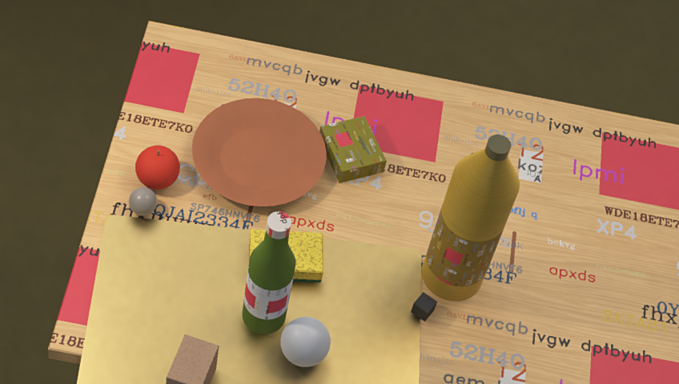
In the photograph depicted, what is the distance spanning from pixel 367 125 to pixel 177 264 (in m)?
0.364

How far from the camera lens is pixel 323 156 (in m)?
2.096

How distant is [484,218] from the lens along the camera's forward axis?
1838 mm

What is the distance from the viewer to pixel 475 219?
1.841 meters

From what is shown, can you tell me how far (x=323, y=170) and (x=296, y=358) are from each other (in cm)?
32.4

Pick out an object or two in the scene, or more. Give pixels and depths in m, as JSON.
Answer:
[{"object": "plate", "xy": [259, 152], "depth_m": 2.108}, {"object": "block", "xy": [423, 306], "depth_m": 1.966}]

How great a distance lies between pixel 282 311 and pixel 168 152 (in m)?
0.297

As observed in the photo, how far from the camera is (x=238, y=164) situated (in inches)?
82.31

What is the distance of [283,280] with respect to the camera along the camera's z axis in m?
1.830

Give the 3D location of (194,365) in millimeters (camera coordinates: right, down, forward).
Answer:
(-185, 221, 1824)

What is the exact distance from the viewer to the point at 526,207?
211.7 cm

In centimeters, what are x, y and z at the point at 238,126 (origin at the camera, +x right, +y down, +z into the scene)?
(-15.1, -9.7, 212.7)

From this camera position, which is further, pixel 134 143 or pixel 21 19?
pixel 21 19

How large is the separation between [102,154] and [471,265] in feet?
3.985

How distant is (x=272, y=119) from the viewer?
2138mm

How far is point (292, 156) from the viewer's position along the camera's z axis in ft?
6.927

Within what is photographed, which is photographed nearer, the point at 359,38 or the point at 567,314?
the point at 567,314

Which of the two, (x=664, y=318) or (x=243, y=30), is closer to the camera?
(x=664, y=318)
